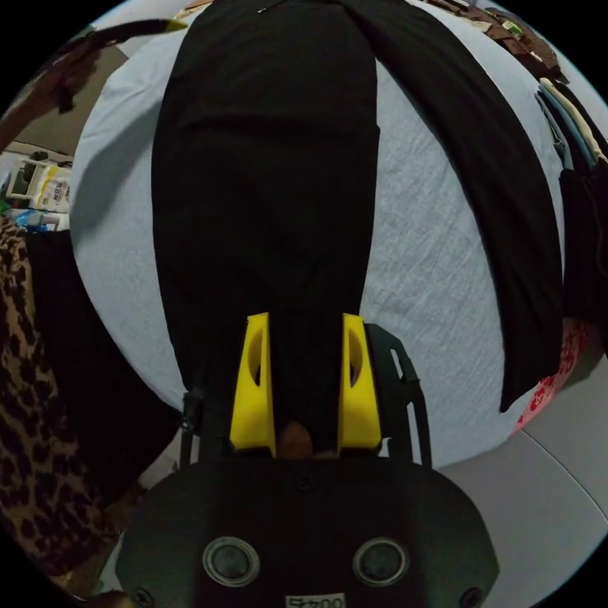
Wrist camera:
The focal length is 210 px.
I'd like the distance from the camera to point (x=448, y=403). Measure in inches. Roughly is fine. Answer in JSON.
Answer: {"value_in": 8}
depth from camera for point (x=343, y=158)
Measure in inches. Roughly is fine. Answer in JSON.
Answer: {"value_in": 7}
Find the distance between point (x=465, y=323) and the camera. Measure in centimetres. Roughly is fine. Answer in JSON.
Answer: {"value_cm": 19}
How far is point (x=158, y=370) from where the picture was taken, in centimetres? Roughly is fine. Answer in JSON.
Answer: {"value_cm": 21}
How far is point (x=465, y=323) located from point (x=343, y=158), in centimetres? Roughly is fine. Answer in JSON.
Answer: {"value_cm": 22}
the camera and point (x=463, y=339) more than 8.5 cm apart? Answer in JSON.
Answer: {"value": true}
